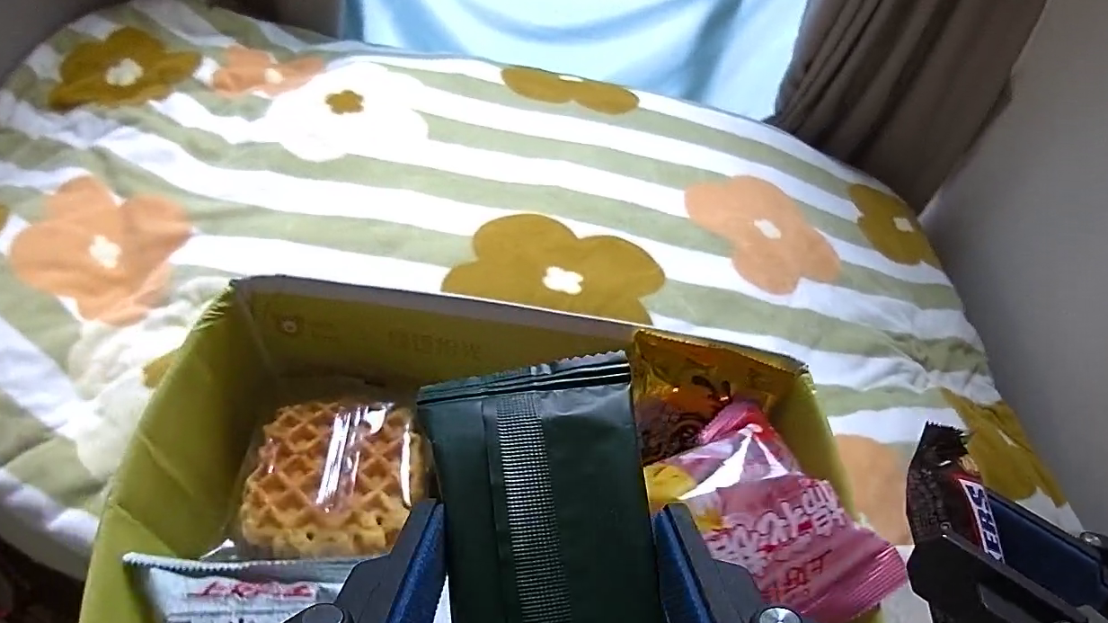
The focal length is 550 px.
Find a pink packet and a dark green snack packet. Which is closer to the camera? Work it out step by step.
Pink packet: at (776, 537), depth ≈ 19.3 cm
Dark green snack packet: at (553, 589), depth ≈ 10.0 cm
Depths: 10.0 < 19.3
Closer: dark green snack packet
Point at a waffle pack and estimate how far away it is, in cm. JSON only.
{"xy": [328, 481], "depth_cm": 21.7}
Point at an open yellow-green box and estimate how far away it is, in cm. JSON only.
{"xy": [129, 526], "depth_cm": 16.4}
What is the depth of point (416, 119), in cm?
81.4
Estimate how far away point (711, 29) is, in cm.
106.0
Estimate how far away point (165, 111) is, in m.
0.660
